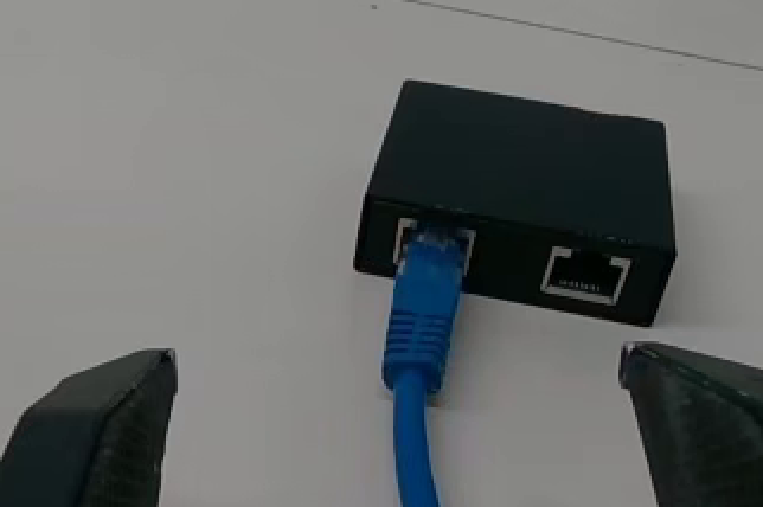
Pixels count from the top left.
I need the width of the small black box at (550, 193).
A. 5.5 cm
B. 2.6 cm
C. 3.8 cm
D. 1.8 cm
A. 5.5 cm

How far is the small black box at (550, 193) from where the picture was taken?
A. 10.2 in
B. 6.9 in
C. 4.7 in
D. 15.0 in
B. 6.9 in

